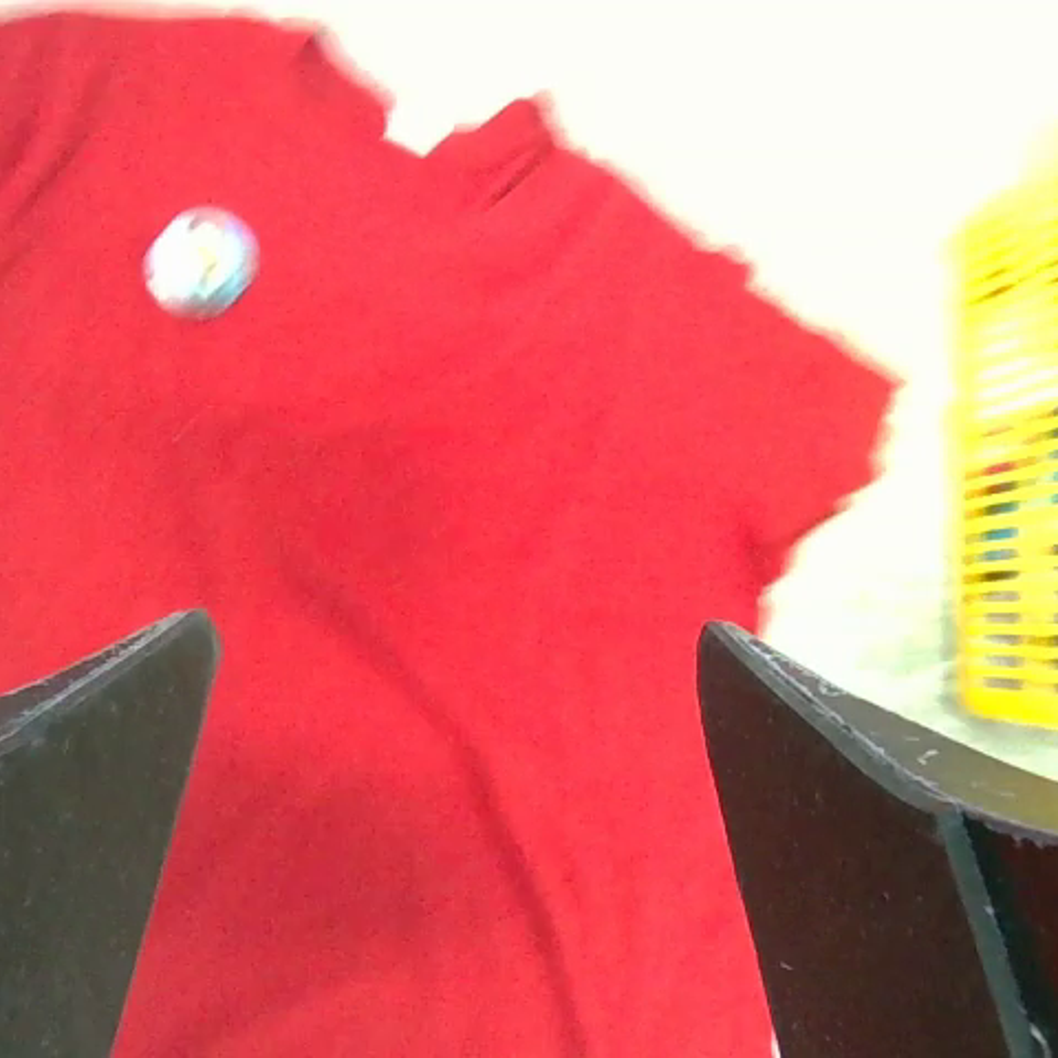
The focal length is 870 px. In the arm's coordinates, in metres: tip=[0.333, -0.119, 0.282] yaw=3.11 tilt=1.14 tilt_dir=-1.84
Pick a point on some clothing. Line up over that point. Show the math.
Clothing: pixel (497, 439)
Going straight down, the gripper lands at: (201, 676)
Error right in the picture ≈ 0.145 m
Error up in the picture ≈ 0.131 m
Picture right, in the arm's axes = (cos(yaw), sin(yaw)) = (cos(3.11), sin(3.11)) = (-1.000, 0.032)
Picture up, in the arm's axes = (-sin(yaw), cos(yaw)) = (-0.032, -1.000)
Move = error right * picture right + error up * picture up = 0.145 * (-1.000, 0.032) + 0.131 * (-0.032, -1.000) = (-0.149, -0.126) m
Goal = tip + move = (0.333, -0.119) + (-0.149, -0.126) = (0.184, -0.245) m
Length of the move = sqrt((-0.149)^2 + (-0.126)^2) = 0.195 m
Lined up to begin with (within 0.02 m)? 0.195 >= 0.02, so no
